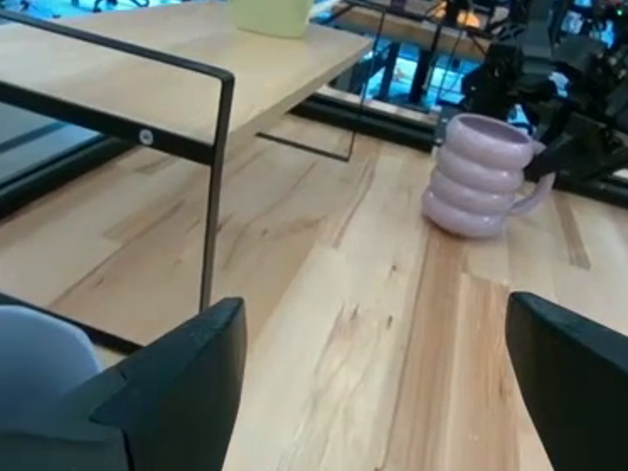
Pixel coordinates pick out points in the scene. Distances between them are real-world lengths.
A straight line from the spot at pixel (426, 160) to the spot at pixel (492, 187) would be twenty-two centimetres long.
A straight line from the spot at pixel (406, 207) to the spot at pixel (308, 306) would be twenty-three centimetres long.
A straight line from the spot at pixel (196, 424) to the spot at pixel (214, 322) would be two centimetres long.
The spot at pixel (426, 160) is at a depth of seventy-three centimetres.
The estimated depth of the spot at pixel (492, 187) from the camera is fifty-one centimetres.
